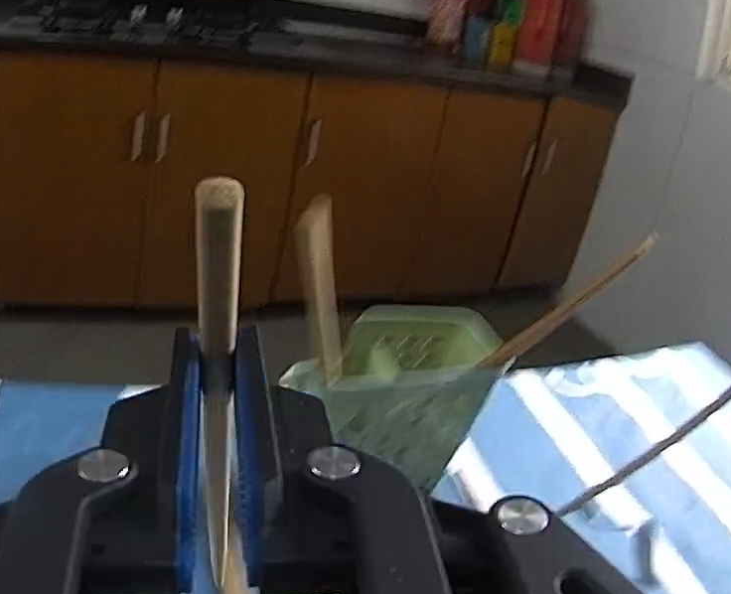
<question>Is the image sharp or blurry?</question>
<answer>Somewhat blurry</answer>
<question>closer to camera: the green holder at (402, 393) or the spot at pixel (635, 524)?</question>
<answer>green holder at (402, 393)</answer>
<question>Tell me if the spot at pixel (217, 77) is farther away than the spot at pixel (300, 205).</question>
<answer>no</answer>
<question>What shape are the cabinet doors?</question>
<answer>Rectangular</answer>
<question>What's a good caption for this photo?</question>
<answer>A robot gripper holds a utensil near a green basket in a kitchen.</answer>
